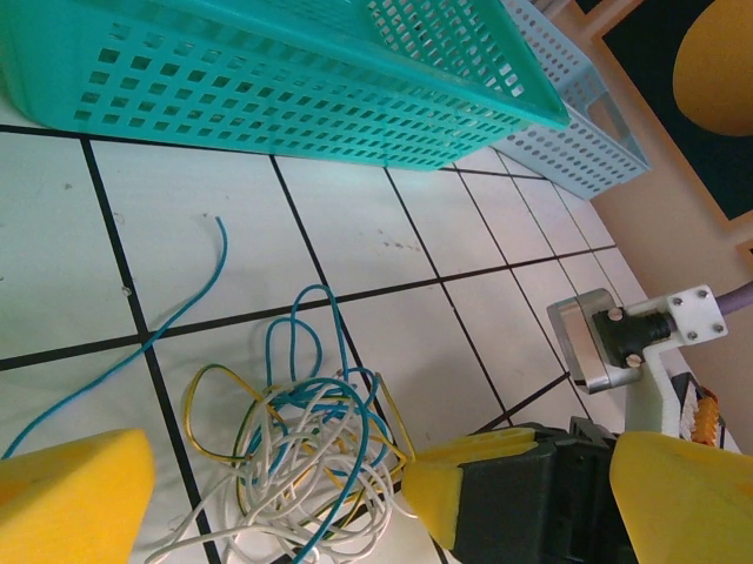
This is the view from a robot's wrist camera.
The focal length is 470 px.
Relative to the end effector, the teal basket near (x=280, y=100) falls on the left.
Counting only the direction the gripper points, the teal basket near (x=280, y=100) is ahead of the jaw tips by 162mm.
